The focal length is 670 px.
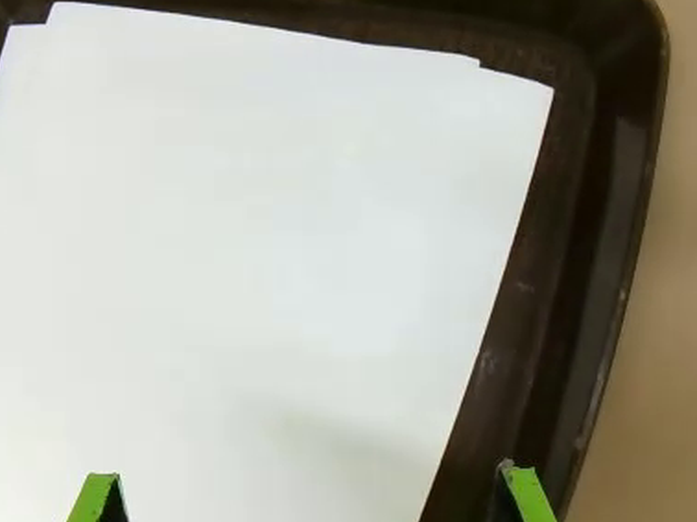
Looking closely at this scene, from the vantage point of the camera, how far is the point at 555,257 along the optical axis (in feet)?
0.66

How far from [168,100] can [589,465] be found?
196 mm

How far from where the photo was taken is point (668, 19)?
0.20m

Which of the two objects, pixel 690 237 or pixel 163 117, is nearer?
pixel 690 237

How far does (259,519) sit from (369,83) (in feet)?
0.51

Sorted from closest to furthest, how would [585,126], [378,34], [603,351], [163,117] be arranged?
[603,351] → [585,126] → [378,34] → [163,117]

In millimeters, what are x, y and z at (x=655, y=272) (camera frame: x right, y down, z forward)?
(95, 3, 192)

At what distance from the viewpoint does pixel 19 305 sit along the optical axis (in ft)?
0.84

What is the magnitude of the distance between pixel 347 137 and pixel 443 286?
0.06 m

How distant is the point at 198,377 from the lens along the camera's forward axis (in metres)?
0.23

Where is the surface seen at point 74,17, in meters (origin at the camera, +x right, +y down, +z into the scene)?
(-0.116, -0.106, 0.257)

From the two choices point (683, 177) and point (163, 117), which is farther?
point (163, 117)

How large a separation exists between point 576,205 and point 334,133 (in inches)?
3.27

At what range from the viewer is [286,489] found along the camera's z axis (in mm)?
220

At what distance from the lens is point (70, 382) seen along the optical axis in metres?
0.25

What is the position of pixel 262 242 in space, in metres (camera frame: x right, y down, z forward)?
(-0.029, -0.006, 0.227)

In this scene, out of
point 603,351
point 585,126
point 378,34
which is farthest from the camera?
point 378,34

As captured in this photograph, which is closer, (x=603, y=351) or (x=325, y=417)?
(x=603, y=351)

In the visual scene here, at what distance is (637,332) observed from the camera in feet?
0.63

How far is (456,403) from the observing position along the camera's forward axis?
0.678ft

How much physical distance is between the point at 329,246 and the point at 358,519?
0.303ft

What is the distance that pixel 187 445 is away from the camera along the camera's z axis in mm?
231

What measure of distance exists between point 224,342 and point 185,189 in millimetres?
57
